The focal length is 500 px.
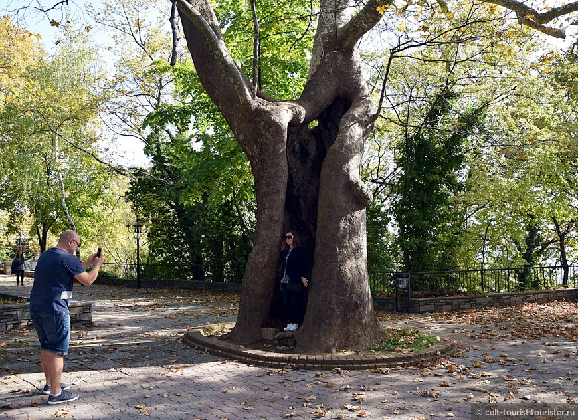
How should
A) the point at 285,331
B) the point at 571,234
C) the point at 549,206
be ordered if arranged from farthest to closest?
1. the point at 571,234
2. the point at 549,206
3. the point at 285,331

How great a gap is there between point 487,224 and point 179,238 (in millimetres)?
14697

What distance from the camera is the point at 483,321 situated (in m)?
12.5

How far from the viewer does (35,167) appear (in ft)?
91.9

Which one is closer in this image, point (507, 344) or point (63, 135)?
point (507, 344)

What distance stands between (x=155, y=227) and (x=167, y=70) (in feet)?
30.4

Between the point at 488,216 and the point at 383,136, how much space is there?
5.41m

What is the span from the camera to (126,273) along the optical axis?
91.3 ft

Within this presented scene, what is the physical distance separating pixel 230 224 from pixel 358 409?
1723 cm

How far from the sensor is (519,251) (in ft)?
63.8

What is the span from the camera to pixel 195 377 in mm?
6746

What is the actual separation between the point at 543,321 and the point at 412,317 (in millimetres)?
3143

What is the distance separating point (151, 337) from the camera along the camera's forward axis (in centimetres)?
983

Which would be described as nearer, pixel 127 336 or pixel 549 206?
pixel 127 336

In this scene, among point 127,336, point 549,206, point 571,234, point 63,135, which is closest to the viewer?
point 127,336

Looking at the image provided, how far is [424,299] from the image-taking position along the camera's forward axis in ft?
47.5

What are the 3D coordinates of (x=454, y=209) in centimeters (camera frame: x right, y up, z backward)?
(575, 1, -1745)

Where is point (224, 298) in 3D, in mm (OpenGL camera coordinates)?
(-2402, -3299, -18844)

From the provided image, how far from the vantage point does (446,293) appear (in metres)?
15.5

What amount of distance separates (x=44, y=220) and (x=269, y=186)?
1173 inches

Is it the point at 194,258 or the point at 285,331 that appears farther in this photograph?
the point at 194,258

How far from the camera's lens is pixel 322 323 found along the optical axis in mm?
7965

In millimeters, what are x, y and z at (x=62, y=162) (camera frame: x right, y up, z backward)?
(-13077, 2738, -28984)
